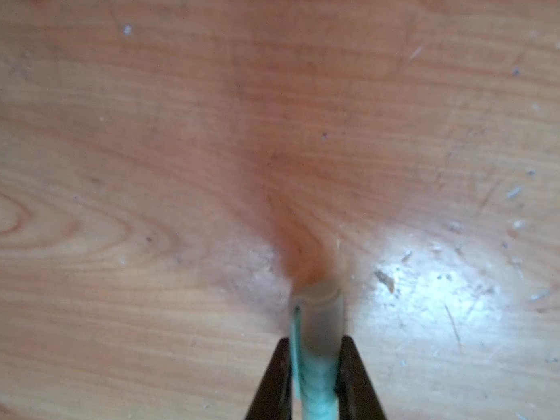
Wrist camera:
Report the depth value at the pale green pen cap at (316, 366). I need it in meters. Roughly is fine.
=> 0.09 m
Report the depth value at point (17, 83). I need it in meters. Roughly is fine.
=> 0.09 m
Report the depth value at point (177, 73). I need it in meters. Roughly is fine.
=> 0.08 m
